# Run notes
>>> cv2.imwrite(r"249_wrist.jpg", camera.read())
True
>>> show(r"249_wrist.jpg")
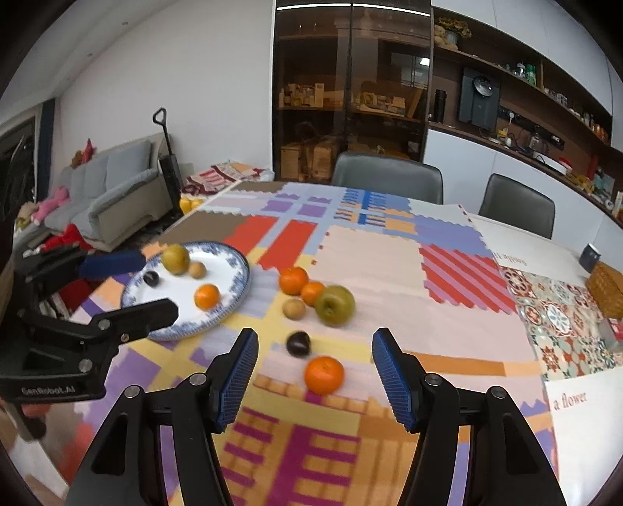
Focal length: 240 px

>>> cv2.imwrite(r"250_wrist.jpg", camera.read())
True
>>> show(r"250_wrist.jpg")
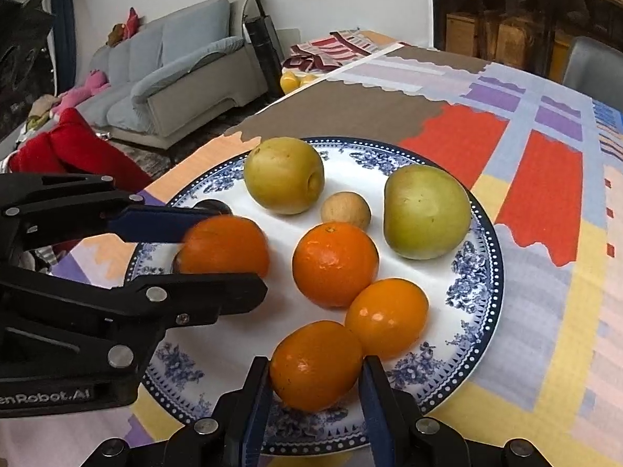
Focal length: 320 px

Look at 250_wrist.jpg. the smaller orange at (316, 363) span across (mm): 35
